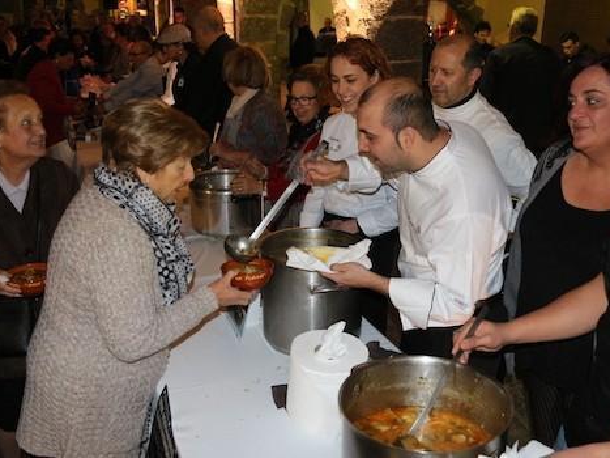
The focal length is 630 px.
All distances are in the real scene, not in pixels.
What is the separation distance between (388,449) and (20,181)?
1.91m

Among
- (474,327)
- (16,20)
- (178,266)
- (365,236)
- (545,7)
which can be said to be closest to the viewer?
(474,327)

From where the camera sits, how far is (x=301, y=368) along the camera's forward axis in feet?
5.17

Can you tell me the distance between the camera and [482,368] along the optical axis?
2.28m

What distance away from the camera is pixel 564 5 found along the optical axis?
11723mm

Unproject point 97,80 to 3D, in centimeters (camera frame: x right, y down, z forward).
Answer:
(-225, -161, 710)

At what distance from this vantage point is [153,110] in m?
1.84

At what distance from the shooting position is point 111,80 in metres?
8.54

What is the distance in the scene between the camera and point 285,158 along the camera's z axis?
349 centimetres

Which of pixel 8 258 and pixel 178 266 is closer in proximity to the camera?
pixel 178 266

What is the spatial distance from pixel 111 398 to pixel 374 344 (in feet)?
2.52

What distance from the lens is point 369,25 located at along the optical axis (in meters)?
5.05

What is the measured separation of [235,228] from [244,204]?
4.6 inches

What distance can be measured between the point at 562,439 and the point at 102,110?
5251 mm

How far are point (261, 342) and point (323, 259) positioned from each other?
1.22ft

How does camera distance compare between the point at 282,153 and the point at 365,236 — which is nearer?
the point at 365,236

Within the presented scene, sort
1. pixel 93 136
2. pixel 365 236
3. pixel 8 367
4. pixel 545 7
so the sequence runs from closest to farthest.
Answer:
1. pixel 8 367
2. pixel 365 236
3. pixel 93 136
4. pixel 545 7

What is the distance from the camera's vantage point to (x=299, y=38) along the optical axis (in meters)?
10.4

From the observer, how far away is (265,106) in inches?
154

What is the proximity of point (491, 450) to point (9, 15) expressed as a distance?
19.2m

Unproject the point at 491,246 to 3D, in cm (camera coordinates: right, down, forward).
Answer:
(58, 6, 194)

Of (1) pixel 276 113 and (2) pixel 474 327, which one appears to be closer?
(2) pixel 474 327

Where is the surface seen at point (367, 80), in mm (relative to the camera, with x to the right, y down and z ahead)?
(297, -701, 2986)
